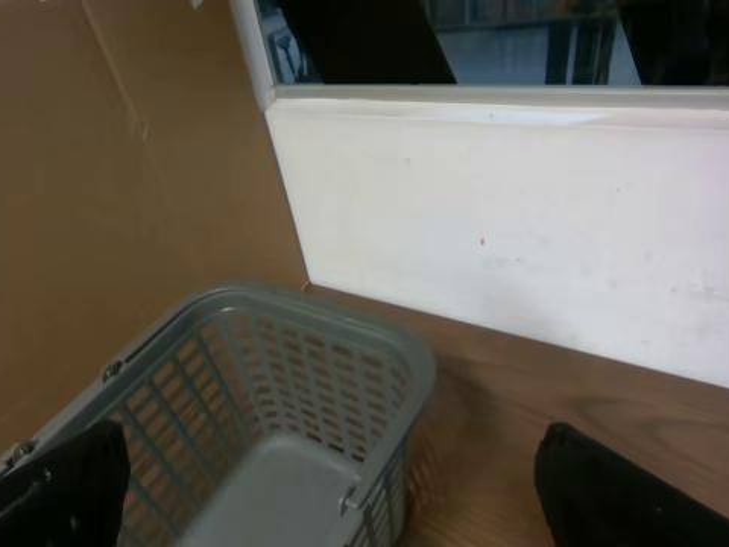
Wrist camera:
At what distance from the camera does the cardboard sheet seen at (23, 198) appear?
0.486 meters

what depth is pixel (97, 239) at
0.568 meters

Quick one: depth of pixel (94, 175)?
0.551 meters

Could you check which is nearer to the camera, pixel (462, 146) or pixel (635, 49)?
pixel (635, 49)

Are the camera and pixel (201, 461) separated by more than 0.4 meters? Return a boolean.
true

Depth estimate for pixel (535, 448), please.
0.654 meters

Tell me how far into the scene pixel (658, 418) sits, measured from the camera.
0.665 meters

